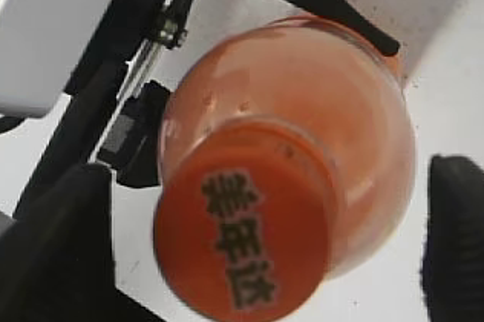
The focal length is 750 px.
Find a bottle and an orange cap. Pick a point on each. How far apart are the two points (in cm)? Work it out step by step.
Bottle: pixel (285, 141), depth ≈ 12.3 cm
Orange cap: pixel (245, 212), depth ≈ 11.6 cm
Gap in the image plane ≈ 1.2 cm
Depth gap = 12.3 - 11.6 = 0.7 cm
Distance = √(gap in the image plane² + depth gap²) = √(1.2² + 0.7²) = 1.4 cm
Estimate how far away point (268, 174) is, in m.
0.115
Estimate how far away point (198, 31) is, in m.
0.364
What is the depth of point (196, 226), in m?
0.117
